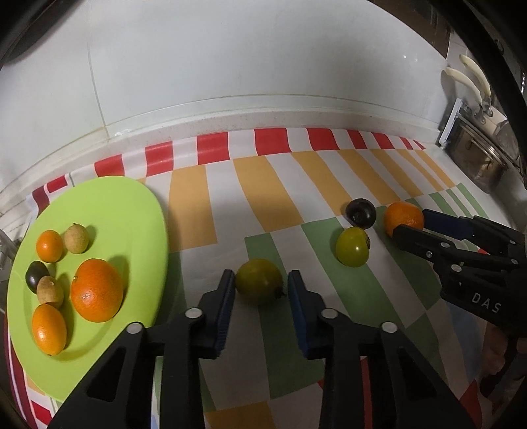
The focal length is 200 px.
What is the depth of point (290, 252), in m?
0.15
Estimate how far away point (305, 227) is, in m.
0.16
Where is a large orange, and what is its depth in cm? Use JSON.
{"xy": [96, 290], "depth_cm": 8.1}
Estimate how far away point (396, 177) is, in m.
0.23
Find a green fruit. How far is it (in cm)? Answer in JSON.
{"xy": [258, 280], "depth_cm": 10.9}
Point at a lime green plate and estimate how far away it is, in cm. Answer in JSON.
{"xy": [108, 201], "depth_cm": 15.3}
